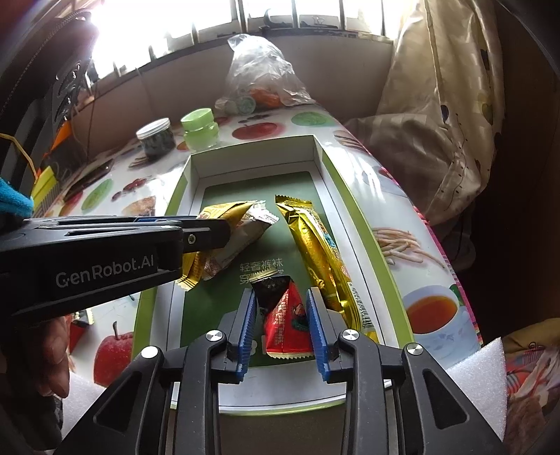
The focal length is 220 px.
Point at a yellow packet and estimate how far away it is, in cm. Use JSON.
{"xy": [325, 267], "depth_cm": 12.9}
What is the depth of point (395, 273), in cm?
13.9
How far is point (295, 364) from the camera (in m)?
0.110
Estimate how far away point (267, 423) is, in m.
0.085
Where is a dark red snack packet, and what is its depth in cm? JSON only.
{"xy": [286, 327], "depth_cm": 10.5}
